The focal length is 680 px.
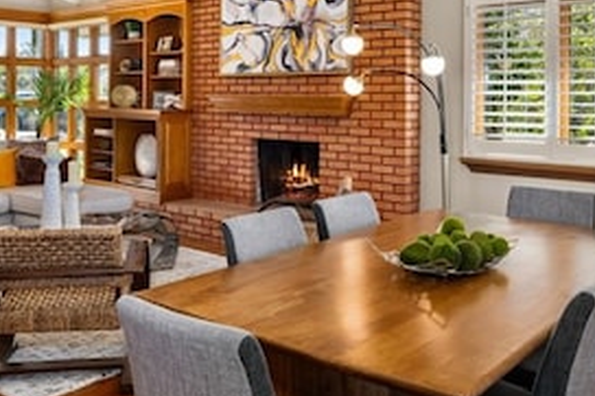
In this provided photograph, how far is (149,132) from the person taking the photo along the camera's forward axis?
6.96 m

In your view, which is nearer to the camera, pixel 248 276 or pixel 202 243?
pixel 248 276

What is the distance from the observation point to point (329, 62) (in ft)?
16.6

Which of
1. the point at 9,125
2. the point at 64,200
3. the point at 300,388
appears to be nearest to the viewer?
the point at 300,388

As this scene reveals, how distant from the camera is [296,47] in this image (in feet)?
17.3

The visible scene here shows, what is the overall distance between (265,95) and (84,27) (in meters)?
3.35

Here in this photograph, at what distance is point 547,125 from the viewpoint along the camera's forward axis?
4381 mm

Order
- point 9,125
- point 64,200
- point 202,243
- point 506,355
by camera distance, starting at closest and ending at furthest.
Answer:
point 506,355, point 64,200, point 202,243, point 9,125

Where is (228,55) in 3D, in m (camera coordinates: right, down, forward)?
(-0.60, -1.24, 5.79)

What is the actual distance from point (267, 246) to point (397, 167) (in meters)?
2.52

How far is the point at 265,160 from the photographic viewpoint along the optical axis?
5977 millimetres

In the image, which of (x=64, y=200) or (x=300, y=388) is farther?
(x=64, y=200)

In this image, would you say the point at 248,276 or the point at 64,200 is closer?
the point at 248,276

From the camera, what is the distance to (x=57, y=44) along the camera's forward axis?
26.8 ft

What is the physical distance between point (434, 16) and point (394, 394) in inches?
143

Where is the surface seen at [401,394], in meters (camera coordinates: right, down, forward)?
(0.24, 0.45, 1.67)

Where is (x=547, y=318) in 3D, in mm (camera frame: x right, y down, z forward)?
(645, 300, 1849)

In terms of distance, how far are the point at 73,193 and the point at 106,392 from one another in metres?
1.27

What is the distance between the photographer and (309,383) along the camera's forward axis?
1.93 metres

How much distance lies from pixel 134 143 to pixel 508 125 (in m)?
4.00

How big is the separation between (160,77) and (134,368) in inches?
214

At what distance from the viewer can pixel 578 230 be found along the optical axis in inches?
115

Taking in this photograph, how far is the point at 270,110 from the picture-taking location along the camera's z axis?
549 cm
